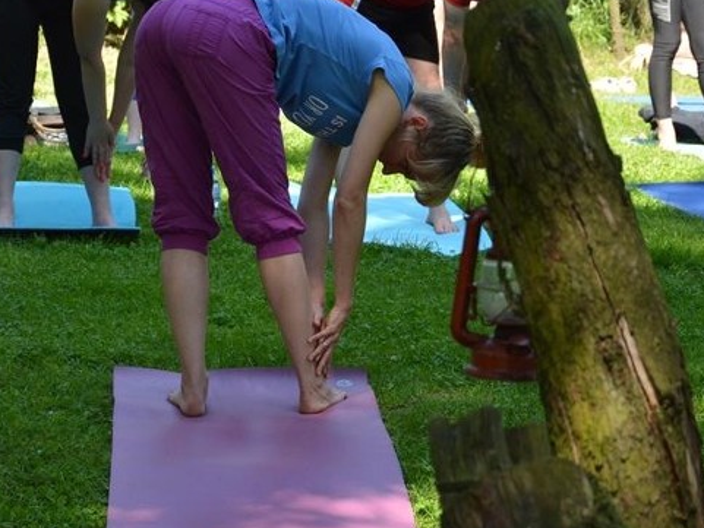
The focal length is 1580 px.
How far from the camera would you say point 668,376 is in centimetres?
220

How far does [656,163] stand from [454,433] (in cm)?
684

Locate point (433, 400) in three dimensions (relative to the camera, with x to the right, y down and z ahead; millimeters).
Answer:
(222, 369, 4295)

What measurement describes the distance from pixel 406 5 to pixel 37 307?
1.97 metres

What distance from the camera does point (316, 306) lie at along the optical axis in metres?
4.50

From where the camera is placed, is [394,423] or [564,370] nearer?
[564,370]

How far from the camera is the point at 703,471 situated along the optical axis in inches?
89.9

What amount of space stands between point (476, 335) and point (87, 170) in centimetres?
352

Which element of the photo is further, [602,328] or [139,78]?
[139,78]

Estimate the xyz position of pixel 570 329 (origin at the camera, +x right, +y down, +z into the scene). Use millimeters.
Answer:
(300, 90, 2187)

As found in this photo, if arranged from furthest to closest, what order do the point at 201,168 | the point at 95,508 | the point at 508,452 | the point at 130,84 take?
the point at 130,84, the point at 201,168, the point at 95,508, the point at 508,452

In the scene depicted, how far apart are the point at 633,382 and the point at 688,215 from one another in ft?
16.7

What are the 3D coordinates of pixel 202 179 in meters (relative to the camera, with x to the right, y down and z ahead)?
(-0.39, -0.22, 4.10)

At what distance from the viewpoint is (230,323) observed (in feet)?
16.7

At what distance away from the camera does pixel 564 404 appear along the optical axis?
221 centimetres

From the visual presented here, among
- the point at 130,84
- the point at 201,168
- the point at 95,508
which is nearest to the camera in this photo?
the point at 95,508

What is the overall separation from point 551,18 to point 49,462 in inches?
77.3

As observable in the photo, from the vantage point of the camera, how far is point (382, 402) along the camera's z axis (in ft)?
14.1

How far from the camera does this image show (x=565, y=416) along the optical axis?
2207 mm

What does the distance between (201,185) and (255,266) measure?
5.72 feet

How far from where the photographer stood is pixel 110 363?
4566 mm

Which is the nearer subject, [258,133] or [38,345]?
[258,133]

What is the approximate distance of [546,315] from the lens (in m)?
2.20
